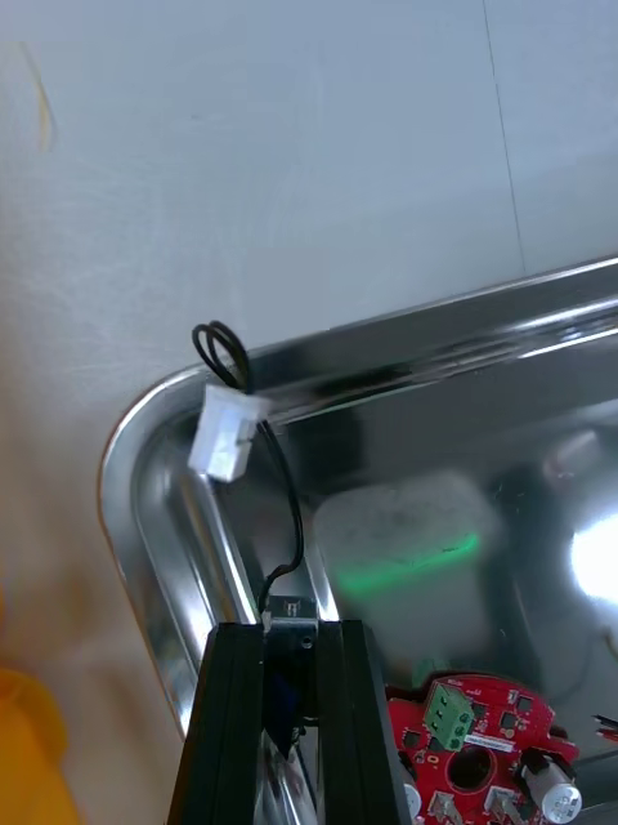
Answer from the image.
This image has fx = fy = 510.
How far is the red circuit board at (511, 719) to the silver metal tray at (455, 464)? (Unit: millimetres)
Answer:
109
